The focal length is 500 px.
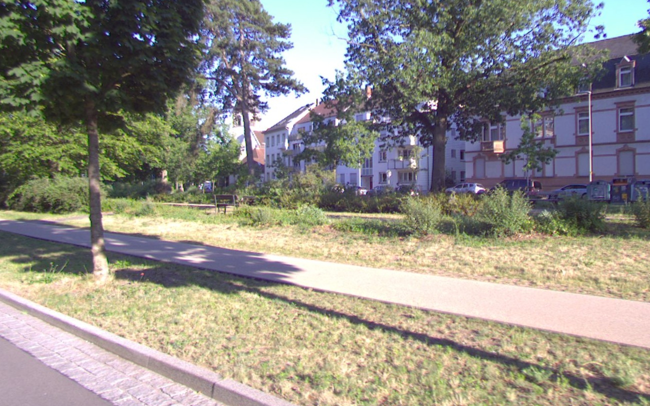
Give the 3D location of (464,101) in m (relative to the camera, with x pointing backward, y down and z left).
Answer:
(-32.35, -6.60, -9.37)

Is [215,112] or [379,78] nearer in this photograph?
[379,78]

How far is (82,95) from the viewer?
6928mm

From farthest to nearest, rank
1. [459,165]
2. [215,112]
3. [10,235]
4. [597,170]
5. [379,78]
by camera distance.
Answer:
[459,165]
[215,112]
[597,170]
[379,78]
[10,235]

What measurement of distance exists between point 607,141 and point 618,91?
4266 millimetres

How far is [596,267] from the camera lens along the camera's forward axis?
7.62 meters

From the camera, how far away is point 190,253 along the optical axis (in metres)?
11.5

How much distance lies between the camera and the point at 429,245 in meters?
10.9

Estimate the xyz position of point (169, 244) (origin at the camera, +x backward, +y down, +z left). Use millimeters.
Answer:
(-13963, 1064, 4146)

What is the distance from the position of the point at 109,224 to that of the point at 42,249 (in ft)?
23.8

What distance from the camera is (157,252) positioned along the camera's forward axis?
11.8 metres

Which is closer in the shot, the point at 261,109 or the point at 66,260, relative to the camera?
the point at 66,260

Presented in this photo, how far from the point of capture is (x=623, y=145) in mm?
41253

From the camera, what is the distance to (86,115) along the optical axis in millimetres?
7698

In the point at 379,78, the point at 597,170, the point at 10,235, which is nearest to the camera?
the point at 10,235

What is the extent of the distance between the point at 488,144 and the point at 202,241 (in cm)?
4260

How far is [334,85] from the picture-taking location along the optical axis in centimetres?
5494

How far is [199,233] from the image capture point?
51.0 ft

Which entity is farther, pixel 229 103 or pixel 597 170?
pixel 229 103

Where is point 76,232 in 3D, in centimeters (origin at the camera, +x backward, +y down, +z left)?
(-1787, 96, 839)

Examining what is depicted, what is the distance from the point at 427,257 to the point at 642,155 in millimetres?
39867

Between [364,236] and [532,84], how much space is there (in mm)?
22779

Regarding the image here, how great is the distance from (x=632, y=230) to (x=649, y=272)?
14.5 feet
